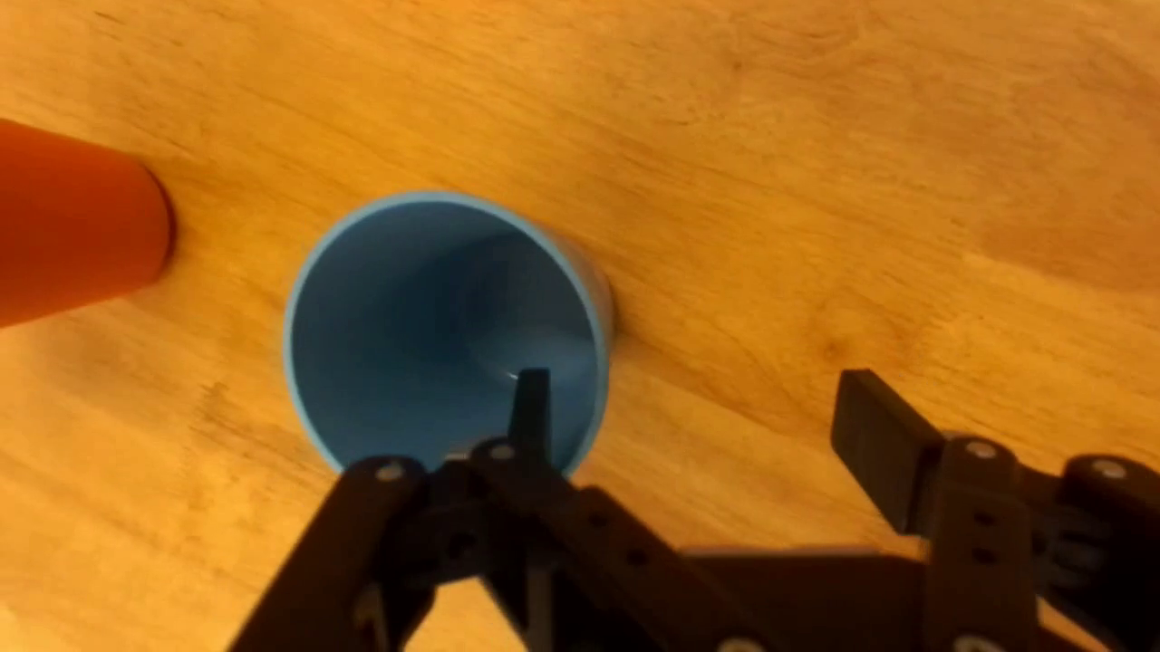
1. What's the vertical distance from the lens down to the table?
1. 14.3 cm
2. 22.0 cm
2.
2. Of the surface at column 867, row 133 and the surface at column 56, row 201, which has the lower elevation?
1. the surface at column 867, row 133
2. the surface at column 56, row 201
1.
